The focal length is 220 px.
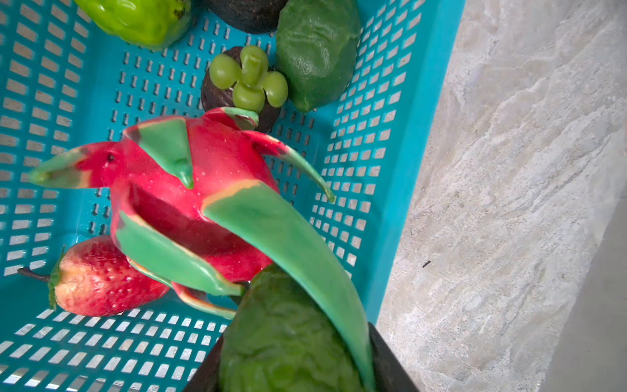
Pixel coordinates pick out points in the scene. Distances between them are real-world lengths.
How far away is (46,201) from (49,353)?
101 mm

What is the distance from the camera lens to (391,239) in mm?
120

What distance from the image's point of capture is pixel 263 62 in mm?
156

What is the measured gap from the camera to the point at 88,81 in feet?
0.575

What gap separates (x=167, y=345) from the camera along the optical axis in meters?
0.172

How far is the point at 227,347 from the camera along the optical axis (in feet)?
0.223

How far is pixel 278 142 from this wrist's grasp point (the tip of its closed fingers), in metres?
0.084

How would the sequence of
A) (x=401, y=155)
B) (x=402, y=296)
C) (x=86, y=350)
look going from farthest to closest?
(x=402, y=296), (x=86, y=350), (x=401, y=155)

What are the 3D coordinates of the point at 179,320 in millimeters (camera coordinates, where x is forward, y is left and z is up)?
(192, 111, -96)

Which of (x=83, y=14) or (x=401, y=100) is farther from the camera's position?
(x=83, y=14)

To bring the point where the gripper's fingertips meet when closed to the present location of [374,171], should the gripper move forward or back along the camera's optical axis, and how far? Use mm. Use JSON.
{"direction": "forward", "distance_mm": 42}

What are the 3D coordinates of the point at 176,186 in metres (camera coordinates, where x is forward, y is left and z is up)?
(0.084, 0.050, 0.006)

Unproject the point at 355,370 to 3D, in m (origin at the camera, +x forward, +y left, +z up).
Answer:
(0.065, -0.014, -0.046)

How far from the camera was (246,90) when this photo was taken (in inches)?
6.06

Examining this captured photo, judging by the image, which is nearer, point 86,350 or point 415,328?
point 86,350

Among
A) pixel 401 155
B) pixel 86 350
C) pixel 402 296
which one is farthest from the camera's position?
pixel 402 296

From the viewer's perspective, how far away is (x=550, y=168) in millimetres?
257

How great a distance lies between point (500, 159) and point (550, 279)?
0.159 meters

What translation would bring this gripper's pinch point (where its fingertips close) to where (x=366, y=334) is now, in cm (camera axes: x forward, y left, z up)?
(-2.2, -1.9, 1.0)

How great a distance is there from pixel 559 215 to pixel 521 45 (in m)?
0.189

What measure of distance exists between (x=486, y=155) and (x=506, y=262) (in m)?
0.121

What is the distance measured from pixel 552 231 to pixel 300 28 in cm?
35.3

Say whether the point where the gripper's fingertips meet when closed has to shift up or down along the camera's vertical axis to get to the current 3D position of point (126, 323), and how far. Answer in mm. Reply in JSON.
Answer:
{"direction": "down", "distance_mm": 40}

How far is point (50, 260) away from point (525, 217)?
1.543ft

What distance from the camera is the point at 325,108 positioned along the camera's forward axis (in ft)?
0.674

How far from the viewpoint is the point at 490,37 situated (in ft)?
0.761

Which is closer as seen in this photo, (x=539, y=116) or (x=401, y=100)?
(x=401, y=100)
